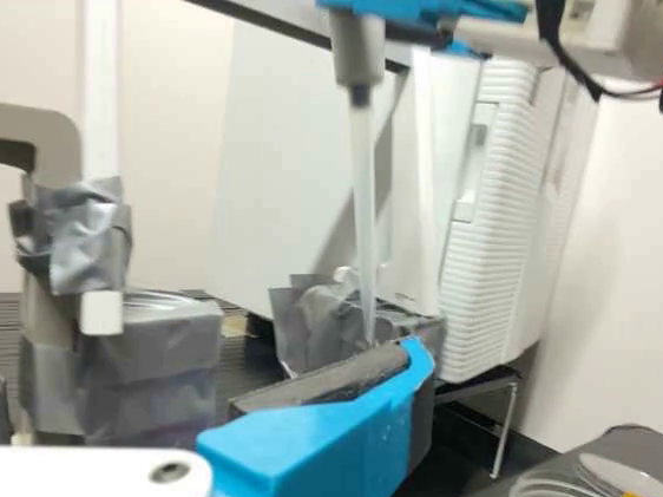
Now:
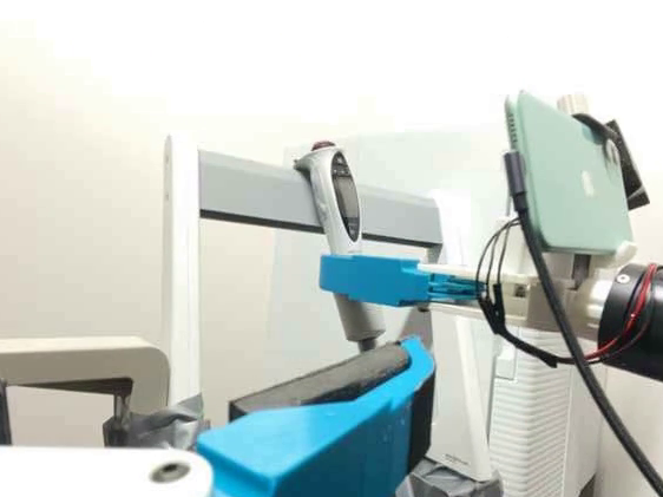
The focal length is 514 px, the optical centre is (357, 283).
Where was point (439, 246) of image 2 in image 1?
[408, 69]
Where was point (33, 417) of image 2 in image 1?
out of view
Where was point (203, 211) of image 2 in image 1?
out of view
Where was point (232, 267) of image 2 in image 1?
[184, 111]
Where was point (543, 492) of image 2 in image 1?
[487, 339]
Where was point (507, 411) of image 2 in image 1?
[461, 253]
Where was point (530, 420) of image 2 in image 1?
[483, 264]
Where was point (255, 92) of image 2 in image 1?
out of view
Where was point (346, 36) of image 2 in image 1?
out of view
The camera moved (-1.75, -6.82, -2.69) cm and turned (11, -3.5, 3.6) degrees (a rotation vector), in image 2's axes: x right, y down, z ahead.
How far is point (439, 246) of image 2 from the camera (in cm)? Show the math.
Match in image 1: (408, 69)
Lens distortion: small
Without the rotation = (408, 69) rotated by (-11, 3.5, -3.6) degrees = (426, 173)
Disparity in y = 173 - 246 = -73 px
Pixels from centre = 173 - 283 = -110 px
Depth = (focal length · move down - pixels from centre · move ahead) / disparity = (514 · (-6.82) - (-110) · (-2.69)) / (-73) = (-3505.48 - 295.9) / (-73) = -3801.38 / (-73) = 52.1 cm
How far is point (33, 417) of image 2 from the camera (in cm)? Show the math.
Match in image 1: out of view, so can't triangulate
Depth ≈ 77.6 cm
